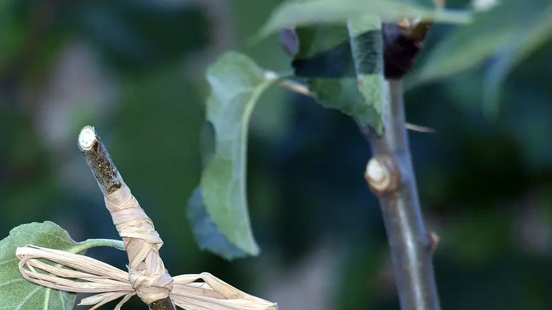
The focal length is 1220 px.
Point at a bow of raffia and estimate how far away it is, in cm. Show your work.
Position in the image: (138, 272)
Edge pixels: (19, 247), (276, 305)
Size in the image = sqrt((276 - 19)**2 + (305 - 247)**2) = 263 px
Actual size ~ 7.3 cm
Distance = focal length * actual size / size in the image = 1220 * 7.3 / 263 = 33.9 cm
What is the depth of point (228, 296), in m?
0.346
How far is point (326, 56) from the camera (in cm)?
38.1
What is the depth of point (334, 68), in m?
0.378
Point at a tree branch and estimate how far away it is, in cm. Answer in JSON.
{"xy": [161, 306], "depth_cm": 33.5}
